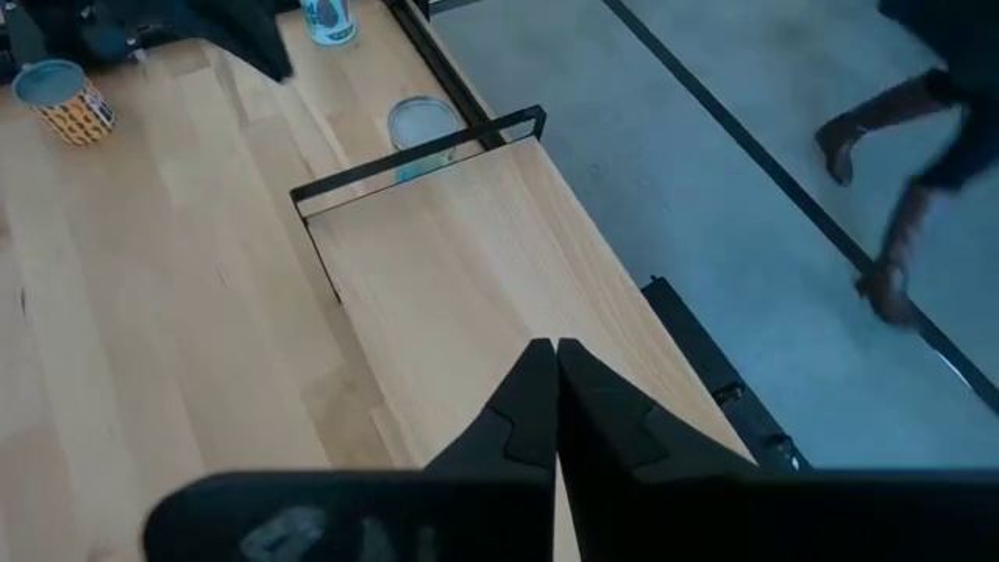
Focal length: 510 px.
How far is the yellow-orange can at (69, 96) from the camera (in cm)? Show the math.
True span: about 5.9 cm
Endpoints: (47, 121), (86, 78)
Span in pixels = sqrt((86 - 47)^2 + (121 - 78)^2) = 58 px
Depth = focal length * true span / span in pixels = 510 * 5.9 / 58 = 51.9 cm
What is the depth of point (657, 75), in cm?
188.4
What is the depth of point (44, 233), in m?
0.50
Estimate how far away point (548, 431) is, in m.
0.07
